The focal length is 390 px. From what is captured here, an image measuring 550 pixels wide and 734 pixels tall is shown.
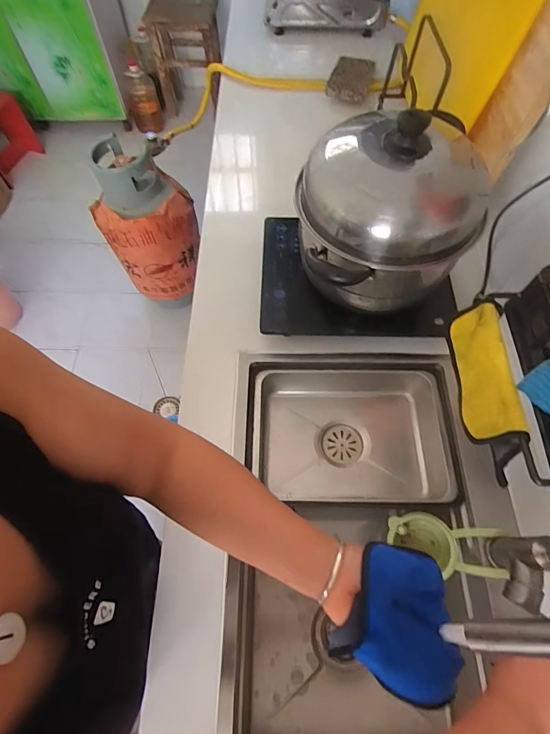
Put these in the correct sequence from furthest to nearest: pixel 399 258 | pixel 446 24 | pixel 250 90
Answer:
pixel 250 90 → pixel 446 24 → pixel 399 258

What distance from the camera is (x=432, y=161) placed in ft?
1.722

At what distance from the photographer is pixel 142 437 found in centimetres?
36.4

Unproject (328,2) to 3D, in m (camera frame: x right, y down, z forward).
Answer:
(0.158, -1.084, 1.150)

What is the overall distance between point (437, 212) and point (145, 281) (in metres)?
1.216

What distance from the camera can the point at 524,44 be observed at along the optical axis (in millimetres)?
637

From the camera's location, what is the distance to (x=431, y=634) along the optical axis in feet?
1.314

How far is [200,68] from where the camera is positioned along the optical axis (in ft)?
6.398

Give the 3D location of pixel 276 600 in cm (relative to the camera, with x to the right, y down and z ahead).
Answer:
(0.3, 43.3, 71.7)

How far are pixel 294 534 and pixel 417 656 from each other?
17.4cm

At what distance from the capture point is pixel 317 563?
406mm

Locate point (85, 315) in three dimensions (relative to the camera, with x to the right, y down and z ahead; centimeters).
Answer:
(-87.4, -23.5, 178.3)

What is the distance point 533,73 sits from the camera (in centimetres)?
62.4

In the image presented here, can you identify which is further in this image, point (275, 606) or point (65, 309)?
point (65, 309)

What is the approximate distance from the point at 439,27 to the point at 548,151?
0.540 metres

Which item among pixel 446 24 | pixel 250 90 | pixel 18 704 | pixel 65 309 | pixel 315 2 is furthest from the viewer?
pixel 250 90

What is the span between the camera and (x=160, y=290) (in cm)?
153.6

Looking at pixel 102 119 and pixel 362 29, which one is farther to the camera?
pixel 102 119

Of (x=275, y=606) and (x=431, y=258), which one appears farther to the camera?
(x=275, y=606)

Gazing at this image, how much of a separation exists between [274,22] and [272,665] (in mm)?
1635

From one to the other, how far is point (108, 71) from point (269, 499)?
228.5 cm

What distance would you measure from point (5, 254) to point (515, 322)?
2.056 m

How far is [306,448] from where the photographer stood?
73.8 cm
